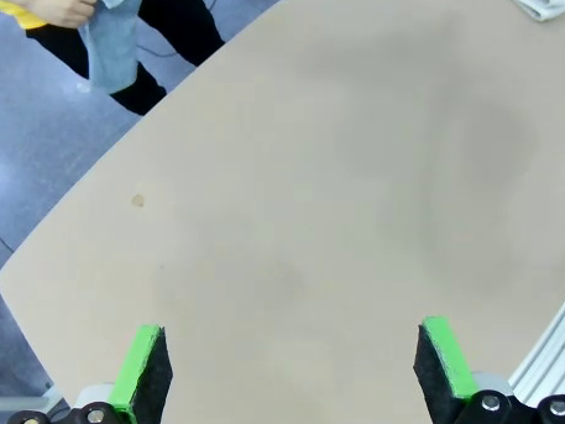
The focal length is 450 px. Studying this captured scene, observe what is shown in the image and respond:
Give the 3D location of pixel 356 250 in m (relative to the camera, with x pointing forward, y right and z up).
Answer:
(0.523, 0.087, -0.045)

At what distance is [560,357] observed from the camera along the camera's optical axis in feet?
1.809

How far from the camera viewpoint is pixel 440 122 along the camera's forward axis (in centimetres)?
56.1

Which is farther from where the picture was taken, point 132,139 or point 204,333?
point 132,139

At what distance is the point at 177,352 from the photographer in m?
0.513

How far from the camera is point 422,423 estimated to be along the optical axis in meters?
0.443

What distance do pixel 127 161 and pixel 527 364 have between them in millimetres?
647

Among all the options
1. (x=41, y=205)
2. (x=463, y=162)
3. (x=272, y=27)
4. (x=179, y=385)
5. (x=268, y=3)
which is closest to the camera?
(x=179, y=385)

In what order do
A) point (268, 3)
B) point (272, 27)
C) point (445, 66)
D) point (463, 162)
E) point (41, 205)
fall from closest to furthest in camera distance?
point (463, 162) < point (445, 66) < point (272, 27) < point (41, 205) < point (268, 3)

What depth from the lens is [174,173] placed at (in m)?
0.595

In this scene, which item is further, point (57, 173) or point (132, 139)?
point (57, 173)

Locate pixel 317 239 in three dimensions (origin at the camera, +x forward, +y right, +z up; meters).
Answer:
(0.535, 0.041, -0.033)

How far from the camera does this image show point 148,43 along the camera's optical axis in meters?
1.873

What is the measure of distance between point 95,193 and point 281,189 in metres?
0.270

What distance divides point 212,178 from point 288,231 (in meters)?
0.127

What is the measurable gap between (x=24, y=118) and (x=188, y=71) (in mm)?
856

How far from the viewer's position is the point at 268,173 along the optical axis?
0.573 meters

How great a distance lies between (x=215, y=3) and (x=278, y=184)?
1.646 m

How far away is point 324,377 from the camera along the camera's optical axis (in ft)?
1.570

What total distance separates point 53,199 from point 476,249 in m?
1.655

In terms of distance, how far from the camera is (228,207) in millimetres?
566

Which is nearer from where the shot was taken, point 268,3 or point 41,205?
point 41,205

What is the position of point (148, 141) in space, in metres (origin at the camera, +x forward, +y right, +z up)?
(0.621, -0.192, 0.101)
